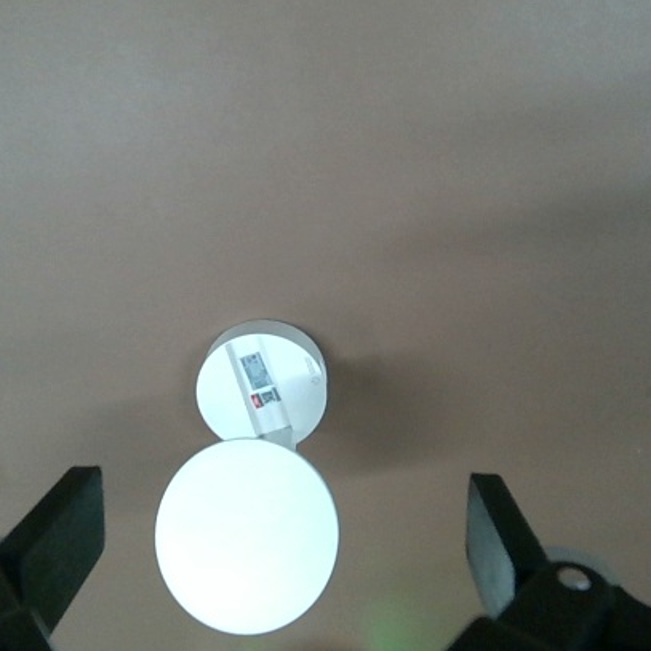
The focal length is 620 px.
Query: Teleop check: in the wrist view, should I jog up or down to line up with the round disc, and how far?
Result: Down: 120 millimeters.
Query: How far forward until the jaws are level with the round disc?
Result: 215 millimeters.
Query: sideways offset the round disc vs gripper
Result: Left: 39 millimeters.
